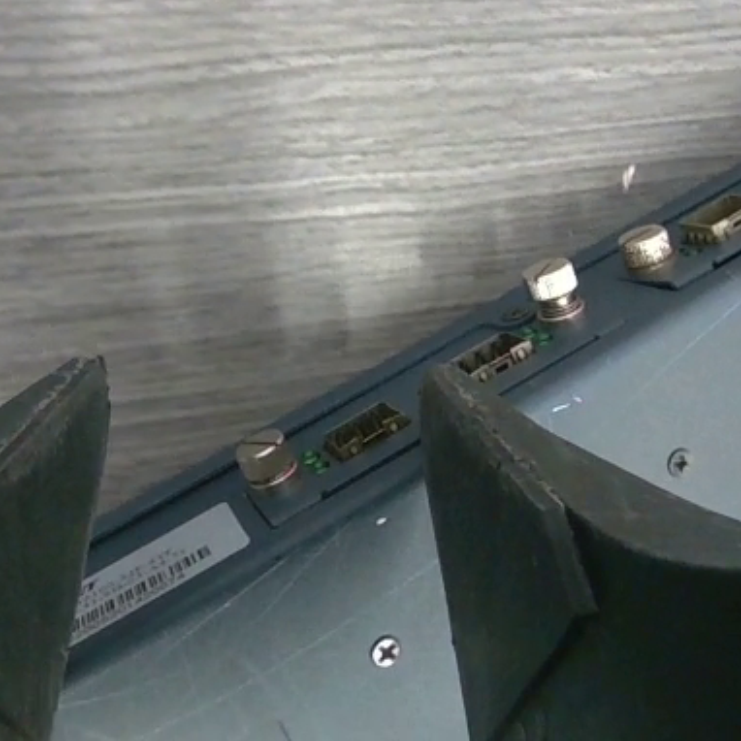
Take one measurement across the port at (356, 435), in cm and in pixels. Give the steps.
Physical size ~ 1.6 cm
Endpoints: (329, 451), (398, 413)
Size in the image = sqrt((398 - 329)**2 + (451 - 413)**2) = 79 px
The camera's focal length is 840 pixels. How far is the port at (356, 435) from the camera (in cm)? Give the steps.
Distance from the camera = focal length * physical size / size in the image = 840 * 1.6 / 79 = 17.0 cm
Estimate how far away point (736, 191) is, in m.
0.196
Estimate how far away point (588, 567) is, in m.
0.070
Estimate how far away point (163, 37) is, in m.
0.167
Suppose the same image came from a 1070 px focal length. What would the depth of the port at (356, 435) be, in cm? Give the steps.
Distance from the camera = focal length * physical size / size in the image = 1070 * 1.6 / 79 = 21.7 cm
